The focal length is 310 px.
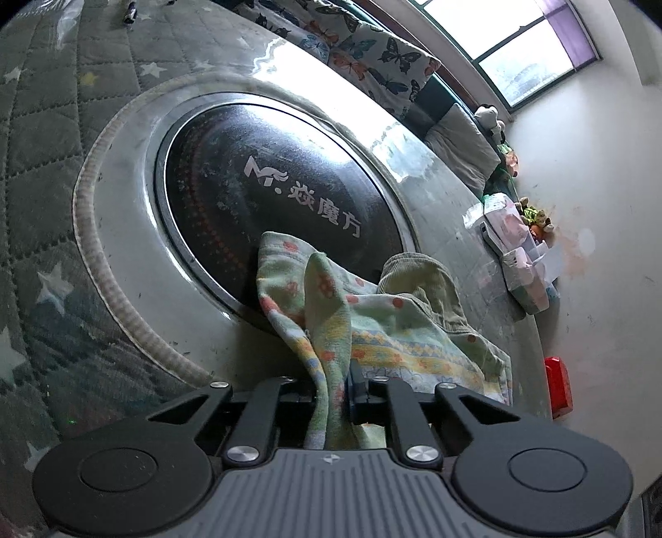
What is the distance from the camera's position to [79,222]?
112mm

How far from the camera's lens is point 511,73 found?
2.01 metres

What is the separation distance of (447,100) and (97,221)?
2.17 metres

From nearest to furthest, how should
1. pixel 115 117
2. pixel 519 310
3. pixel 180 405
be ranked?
pixel 180 405 → pixel 115 117 → pixel 519 310

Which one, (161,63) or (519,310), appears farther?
(519,310)

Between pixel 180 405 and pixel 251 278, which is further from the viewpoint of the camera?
pixel 251 278

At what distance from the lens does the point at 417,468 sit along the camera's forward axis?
0.06 meters

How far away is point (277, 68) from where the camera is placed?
0.30 metres

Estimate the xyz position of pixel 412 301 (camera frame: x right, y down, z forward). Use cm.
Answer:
(5.4, 0.7, 20.5)

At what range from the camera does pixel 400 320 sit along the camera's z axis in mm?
200

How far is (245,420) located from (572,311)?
2083 millimetres

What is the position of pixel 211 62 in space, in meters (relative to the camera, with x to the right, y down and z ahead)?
(-0.123, -0.232, 0.228)

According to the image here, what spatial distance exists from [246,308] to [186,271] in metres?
0.04

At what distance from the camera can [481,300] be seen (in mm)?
395

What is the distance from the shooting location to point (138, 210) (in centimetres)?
14.1

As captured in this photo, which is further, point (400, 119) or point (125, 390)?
point (400, 119)

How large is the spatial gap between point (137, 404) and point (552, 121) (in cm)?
318.9

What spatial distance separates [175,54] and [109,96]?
0.11 metres

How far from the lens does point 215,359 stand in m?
0.14

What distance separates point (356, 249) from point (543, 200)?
7.818 ft

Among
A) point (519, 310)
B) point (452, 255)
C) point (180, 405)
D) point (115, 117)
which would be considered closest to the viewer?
point (180, 405)

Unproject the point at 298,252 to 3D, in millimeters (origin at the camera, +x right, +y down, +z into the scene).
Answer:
(-22, -25, 192)

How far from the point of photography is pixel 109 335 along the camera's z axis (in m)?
0.11
